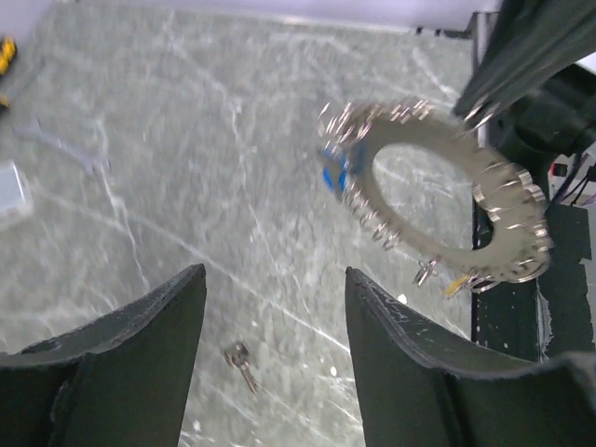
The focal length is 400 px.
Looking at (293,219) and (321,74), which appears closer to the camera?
(293,219)

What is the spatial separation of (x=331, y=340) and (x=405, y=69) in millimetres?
408

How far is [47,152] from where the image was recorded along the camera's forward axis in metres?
0.537

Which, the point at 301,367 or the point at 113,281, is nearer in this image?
the point at 301,367

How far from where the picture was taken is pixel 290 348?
414mm

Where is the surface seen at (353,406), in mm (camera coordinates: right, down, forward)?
(53, 177, 388)

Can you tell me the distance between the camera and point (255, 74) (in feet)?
1.942

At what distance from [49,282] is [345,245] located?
0.341 meters

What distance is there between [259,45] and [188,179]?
25.9 cm

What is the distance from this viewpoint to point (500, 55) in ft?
0.584

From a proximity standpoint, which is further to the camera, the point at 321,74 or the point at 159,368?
the point at 321,74

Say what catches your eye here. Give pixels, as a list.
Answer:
- blue-tagged key (331, 171)

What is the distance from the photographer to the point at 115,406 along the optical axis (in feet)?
0.235

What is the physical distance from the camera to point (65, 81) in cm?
59.7

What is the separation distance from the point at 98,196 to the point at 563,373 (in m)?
0.545

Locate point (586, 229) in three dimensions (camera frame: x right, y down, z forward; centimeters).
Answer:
(33.0, 0.7, 46.2)

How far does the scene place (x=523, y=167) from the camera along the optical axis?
0.467 meters

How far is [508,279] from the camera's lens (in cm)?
22.3
